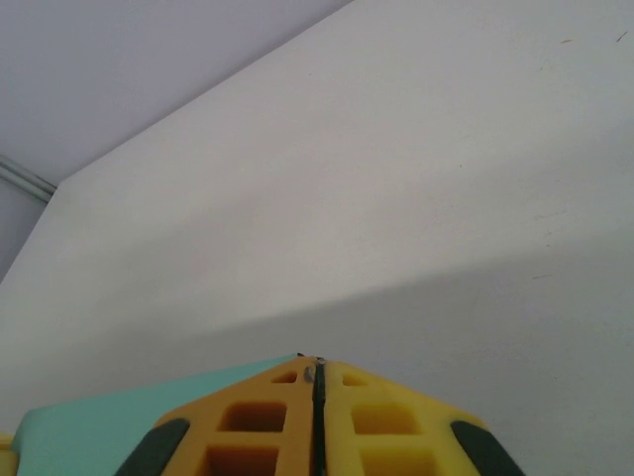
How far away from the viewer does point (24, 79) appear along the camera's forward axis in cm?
55.0

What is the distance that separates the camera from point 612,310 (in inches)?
5.96

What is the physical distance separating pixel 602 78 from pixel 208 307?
0.285m

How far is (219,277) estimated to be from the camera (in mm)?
301

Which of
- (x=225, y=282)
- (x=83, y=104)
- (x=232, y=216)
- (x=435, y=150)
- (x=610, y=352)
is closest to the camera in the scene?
(x=610, y=352)

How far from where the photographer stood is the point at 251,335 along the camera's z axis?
9.89 inches

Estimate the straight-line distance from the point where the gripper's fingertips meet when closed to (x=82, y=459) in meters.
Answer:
0.099

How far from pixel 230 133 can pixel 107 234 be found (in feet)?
0.651

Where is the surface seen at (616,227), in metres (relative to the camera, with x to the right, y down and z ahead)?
(0.129, -0.004, 0.165)

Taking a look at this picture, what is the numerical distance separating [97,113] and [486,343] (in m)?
0.644

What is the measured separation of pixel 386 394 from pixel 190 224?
32.5 cm

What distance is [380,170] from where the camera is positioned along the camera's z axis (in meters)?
0.263

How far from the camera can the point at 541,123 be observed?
0.212 m

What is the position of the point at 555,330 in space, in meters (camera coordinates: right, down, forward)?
(0.098, 0.039, 0.159)

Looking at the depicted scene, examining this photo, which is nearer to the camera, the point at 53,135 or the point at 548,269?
the point at 548,269

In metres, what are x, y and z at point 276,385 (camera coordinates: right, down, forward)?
(-0.009, 0.030, 0.078)

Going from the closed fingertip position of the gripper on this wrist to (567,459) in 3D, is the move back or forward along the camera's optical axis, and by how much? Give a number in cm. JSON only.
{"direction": "forward", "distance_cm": 4.3}

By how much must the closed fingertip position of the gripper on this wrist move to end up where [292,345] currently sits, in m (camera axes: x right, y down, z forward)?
(-0.017, 0.028, 0.135)

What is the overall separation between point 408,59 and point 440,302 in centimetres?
21.1

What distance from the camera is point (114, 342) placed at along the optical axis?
1.101 ft

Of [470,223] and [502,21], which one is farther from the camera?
[502,21]

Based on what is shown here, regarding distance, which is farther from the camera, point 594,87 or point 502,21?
point 502,21

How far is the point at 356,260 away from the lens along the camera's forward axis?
23.6 centimetres

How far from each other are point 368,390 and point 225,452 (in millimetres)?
29

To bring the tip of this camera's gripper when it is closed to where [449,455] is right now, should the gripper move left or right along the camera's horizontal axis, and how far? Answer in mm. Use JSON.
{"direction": "right", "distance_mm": 18}

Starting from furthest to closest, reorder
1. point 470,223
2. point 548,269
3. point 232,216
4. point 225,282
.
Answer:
1. point 232,216
2. point 225,282
3. point 470,223
4. point 548,269

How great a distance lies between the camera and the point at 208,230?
0.344 m
